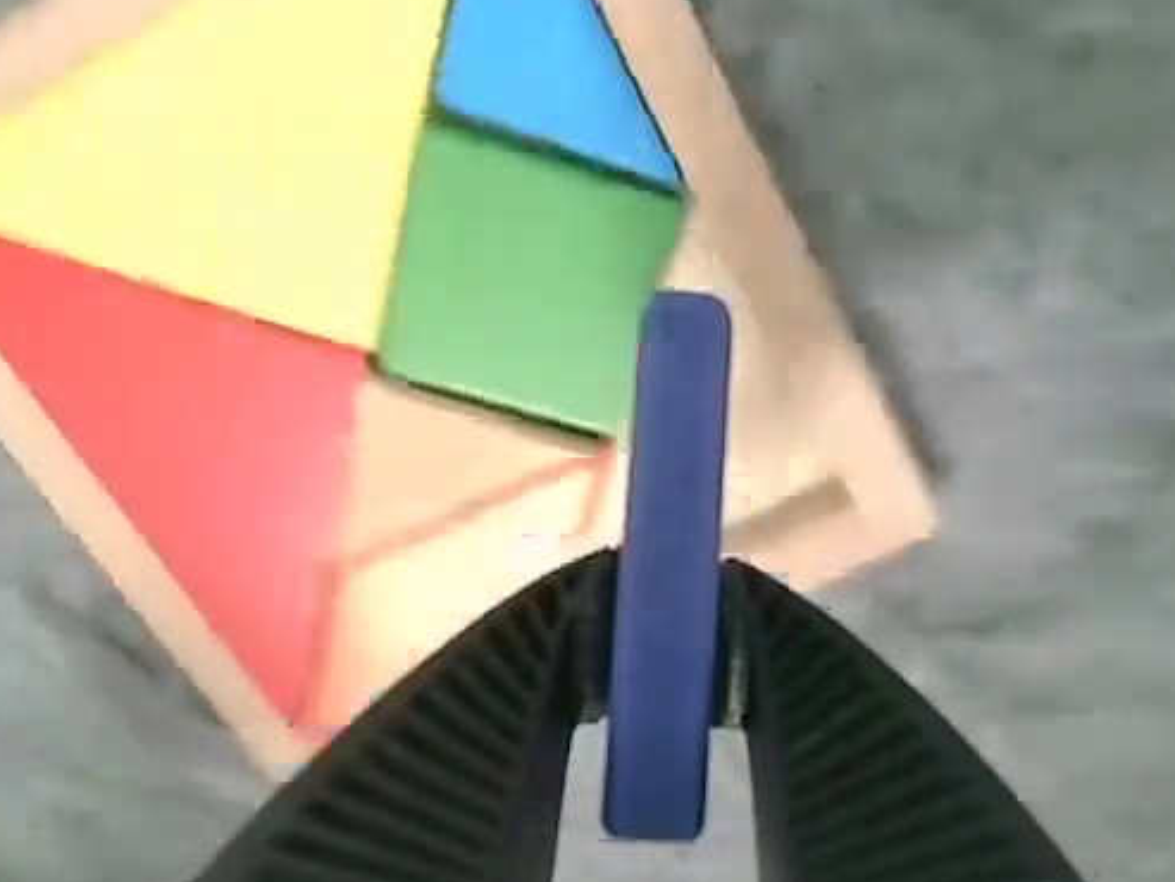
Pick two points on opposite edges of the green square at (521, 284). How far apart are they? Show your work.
Physical size: about 3.8 cm
Opposite edges: (489, 401), (557, 155)
Size in pixels = sqrt((557 - 489)^2 + (401 - 155)^2) = 255 px
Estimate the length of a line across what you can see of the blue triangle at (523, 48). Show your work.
Physical size: about 2.4 cm
Opposite edges: (435, 92), (600, 11)
Size in pixels = sqrt((600 - 435)^2 + (92 - 11)^2) = 184 px
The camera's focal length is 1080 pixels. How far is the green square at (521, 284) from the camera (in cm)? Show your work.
Depth = focal length * physical size / size in pixels = 1080 * 3.8 / 255 = 16.1 cm
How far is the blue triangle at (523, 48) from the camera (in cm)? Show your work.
Depth = focal length * physical size / size in pixels = 1080 * 2.4 / 184 = 14.1 cm
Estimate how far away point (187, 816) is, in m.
0.210
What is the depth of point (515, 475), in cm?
16.6
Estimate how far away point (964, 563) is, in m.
0.173
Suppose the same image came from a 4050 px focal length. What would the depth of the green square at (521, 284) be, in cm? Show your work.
Depth = focal length * physical size / size in pixels = 4050 * 3.8 / 255 = 60.4 cm
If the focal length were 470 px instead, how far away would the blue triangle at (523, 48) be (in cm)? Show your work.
Depth = focal length * physical size / size in pixels = 470 * 2.4 / 184 = 6.1 cm
